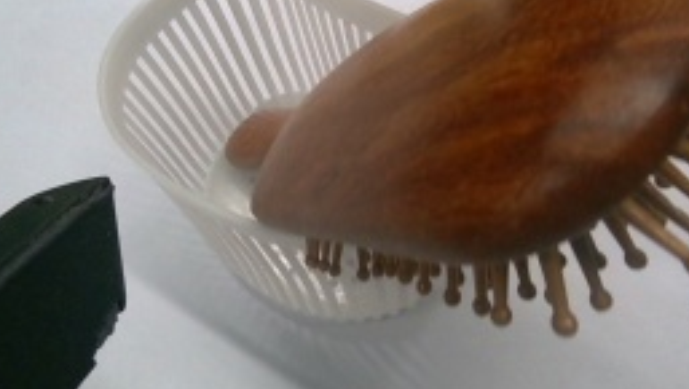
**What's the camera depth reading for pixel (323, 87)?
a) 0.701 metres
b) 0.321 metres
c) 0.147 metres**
c)

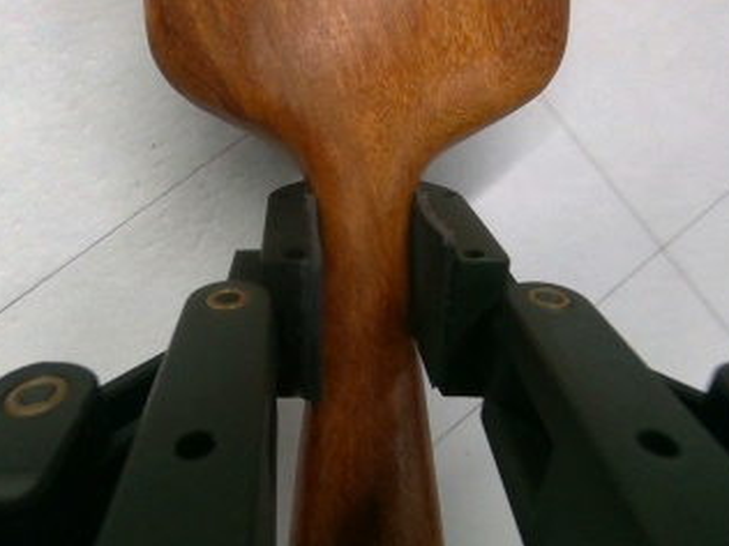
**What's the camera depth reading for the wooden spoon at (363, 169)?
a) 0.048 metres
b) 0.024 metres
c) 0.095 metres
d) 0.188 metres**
c)

